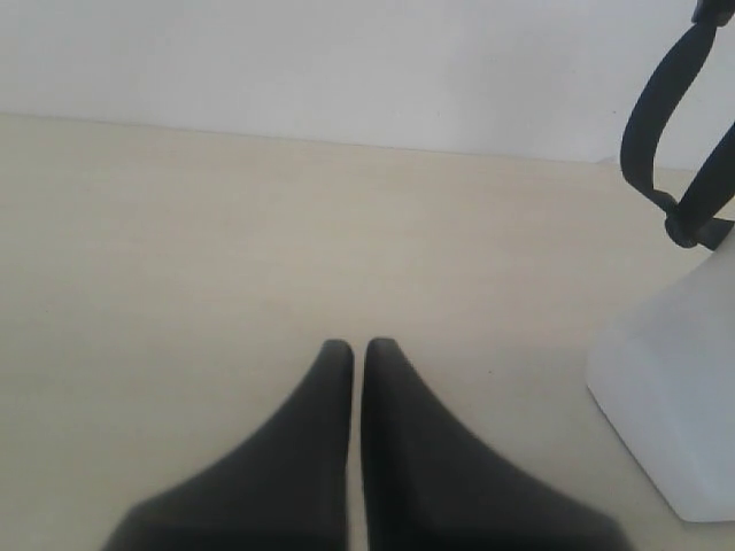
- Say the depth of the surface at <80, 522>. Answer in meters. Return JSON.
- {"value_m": 0.269}
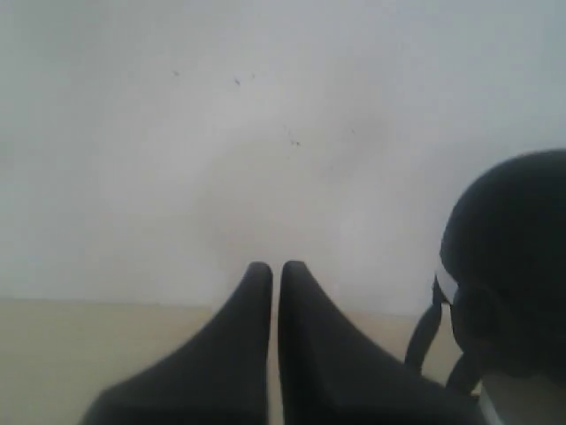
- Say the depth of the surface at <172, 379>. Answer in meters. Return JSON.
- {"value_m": 0.060}
